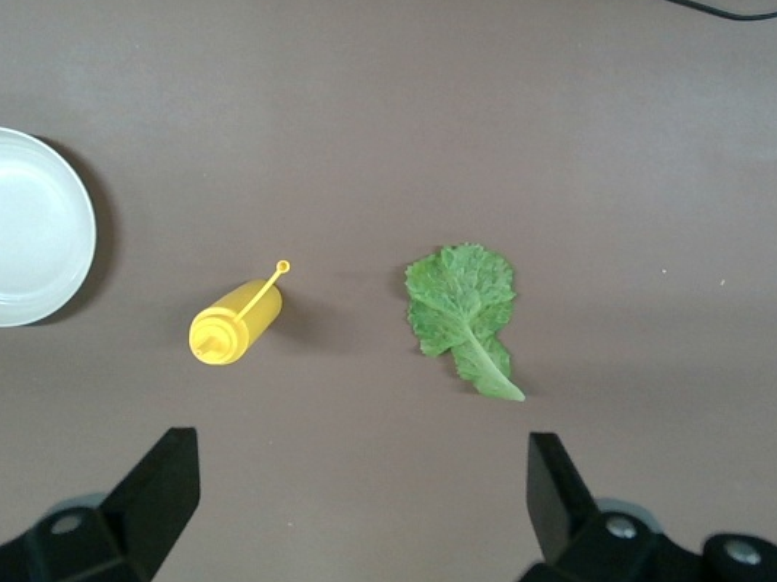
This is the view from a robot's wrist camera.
1. Measuring each object's horizontal distance from the right edge of the image, which is farther, the yellow squeeze bottle at x=221, y=332 or the green lettuce leaf at x=461, y=294?
(1) the green lettuce leaf
(2) the yellow squeeze bottle
(2)
2. Which direction, as seen by the camera, would carry the green lettuce leaf at x=461, y=294 away from the yellow squeeze bottle at x=221, y=332 rather than toward it: right or left?
(1) left
(2) right
(2)
